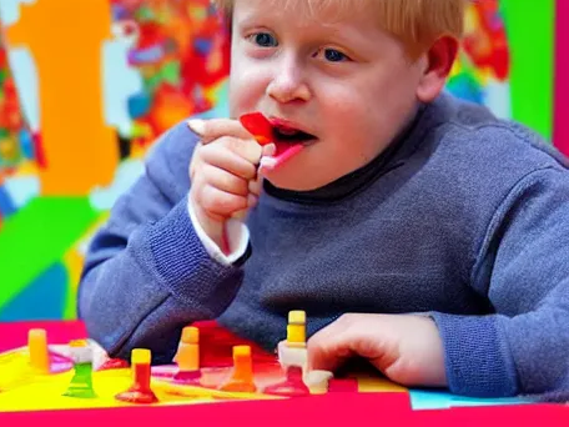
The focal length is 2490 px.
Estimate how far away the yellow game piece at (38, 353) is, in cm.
162.5
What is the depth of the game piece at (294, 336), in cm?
155.5
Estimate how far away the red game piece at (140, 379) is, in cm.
149.8
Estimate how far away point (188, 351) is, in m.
1.573
